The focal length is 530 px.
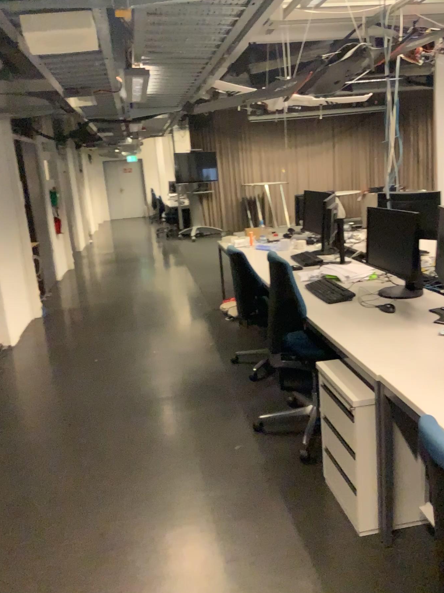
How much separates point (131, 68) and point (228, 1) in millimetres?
1181

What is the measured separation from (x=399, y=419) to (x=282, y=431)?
1.23m

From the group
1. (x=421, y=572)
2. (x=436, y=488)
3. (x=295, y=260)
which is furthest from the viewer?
(x=295, y=260)

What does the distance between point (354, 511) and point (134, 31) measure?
226cm

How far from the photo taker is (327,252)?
14.7ft

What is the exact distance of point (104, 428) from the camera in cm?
331

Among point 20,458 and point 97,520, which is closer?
point 97,520

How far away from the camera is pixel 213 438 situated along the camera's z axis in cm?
308

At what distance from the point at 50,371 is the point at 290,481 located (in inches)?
96.7

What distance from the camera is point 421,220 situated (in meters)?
2.70

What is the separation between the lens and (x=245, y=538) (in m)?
2.25

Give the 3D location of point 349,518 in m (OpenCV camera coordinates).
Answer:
(0.55, 0.95, 2.29)

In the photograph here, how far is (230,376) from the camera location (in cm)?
397

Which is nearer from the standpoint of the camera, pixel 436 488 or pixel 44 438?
pixel 436 488

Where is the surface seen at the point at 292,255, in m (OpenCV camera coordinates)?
(0.60, -0.35, 4.46)

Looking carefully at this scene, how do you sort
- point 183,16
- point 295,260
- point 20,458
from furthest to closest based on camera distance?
point 295,260 > point 20,458 > point 183,16

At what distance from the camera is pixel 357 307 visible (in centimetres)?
288

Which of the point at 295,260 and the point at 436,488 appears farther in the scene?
the point at 295,260

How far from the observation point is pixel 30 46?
2015 mm

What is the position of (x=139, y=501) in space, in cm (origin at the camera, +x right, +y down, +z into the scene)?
(-39, 97, 255)

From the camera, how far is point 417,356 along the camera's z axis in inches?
83.8

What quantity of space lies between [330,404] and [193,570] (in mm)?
875

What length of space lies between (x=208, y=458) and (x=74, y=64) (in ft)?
7.20
